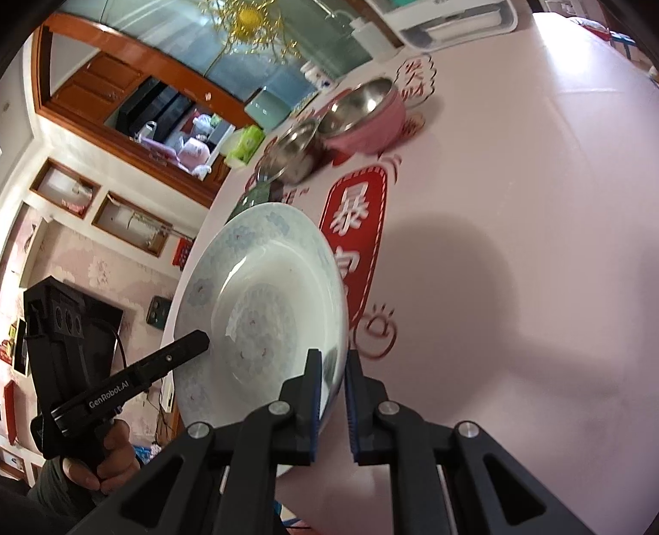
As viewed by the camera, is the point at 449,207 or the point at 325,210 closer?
the point at 449,207

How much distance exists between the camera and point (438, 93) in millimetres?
288

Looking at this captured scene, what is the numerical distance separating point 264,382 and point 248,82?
0.932m

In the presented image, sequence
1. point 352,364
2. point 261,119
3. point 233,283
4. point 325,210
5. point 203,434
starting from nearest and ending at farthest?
point 203,434 < point 352,364 < point 233,283 < point 325,210 < point 261,119

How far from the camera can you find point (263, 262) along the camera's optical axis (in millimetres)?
184

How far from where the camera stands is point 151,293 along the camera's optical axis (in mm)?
1633

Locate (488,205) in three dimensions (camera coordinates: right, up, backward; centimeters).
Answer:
(13.0, 5.4, -18.4)

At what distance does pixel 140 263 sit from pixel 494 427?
6.783ft

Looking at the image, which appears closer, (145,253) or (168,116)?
(145,253)

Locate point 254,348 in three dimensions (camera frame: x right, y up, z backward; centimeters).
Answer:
(-5.1, -5.5, -16.7)

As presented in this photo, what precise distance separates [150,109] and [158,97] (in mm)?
153

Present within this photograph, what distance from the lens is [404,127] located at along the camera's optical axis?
302 millimetres

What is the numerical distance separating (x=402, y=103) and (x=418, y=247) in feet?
0.599

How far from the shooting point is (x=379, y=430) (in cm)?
6.7

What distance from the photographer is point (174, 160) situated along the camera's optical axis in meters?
1.318

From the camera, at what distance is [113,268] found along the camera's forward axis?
1.425 meters

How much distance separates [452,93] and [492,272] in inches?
10.53

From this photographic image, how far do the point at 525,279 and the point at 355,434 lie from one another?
0.504ft

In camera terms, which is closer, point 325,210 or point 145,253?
point 325,210

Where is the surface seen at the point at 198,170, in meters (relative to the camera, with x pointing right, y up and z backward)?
(-0.823, 0.629, -1.434)

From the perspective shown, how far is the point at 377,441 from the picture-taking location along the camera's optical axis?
63 mm

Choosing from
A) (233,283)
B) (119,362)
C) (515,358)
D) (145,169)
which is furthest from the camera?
(119,362)

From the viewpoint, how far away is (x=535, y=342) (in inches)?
4.78
